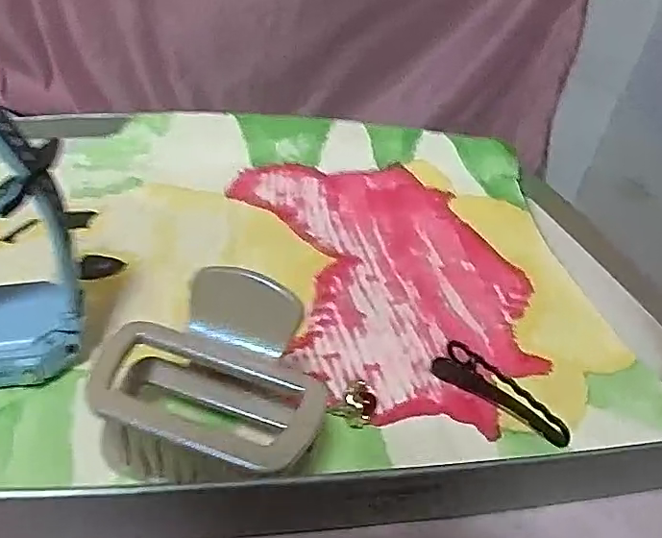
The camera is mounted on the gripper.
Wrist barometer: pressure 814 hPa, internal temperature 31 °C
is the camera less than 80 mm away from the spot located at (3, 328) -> No
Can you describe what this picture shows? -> A beige claw clip, a dark hairpin, a small shiny gold item and a light blue object sit on a grey-rimmed surface painted in red, yellow, green and cream, with pink fabric behind.
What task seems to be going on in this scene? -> Small accessories seem to be getting sorted or picked up from a tray, though no item is clearly being moved.
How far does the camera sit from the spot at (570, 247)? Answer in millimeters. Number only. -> 322
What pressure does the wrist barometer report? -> 814 hPa
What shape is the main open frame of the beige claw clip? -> It is a rectangle with rounded corners.
